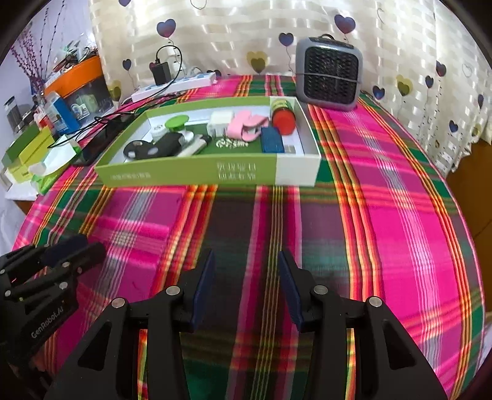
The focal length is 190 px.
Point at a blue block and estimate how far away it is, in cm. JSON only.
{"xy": [271, 140], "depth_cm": 19.0}
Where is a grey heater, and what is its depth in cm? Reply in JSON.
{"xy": [328, 74], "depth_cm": 23.1}
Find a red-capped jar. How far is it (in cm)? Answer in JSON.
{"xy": [283, 115], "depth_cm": 20.5}
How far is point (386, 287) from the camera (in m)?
0.102
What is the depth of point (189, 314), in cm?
6.6
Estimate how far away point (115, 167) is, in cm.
16.2
